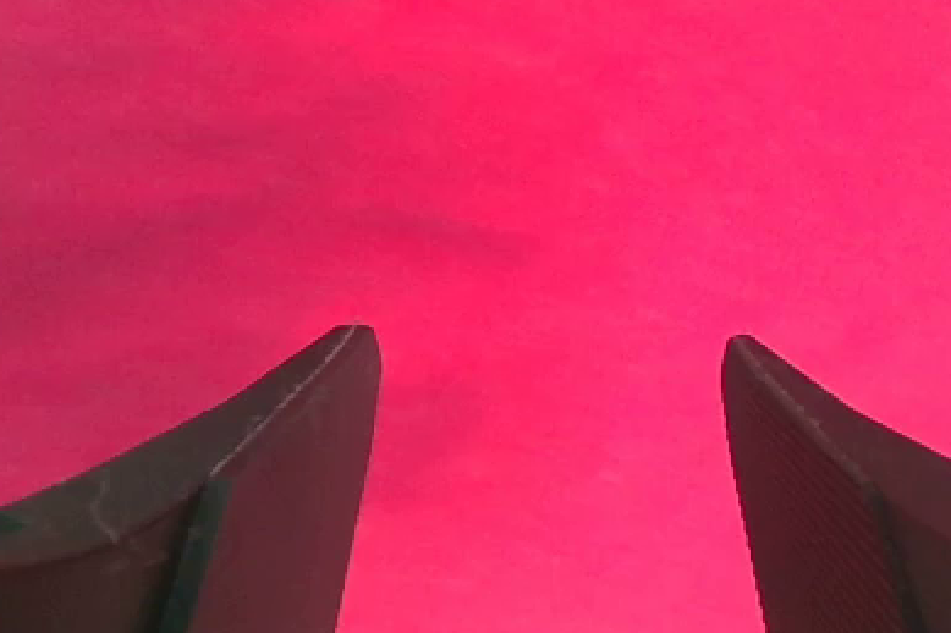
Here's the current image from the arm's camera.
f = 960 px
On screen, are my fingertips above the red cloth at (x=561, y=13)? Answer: No.
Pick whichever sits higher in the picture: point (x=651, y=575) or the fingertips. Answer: The fingertips.
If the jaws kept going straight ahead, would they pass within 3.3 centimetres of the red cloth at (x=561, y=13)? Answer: Yes.
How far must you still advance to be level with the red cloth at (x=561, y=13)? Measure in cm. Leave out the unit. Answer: 6.1
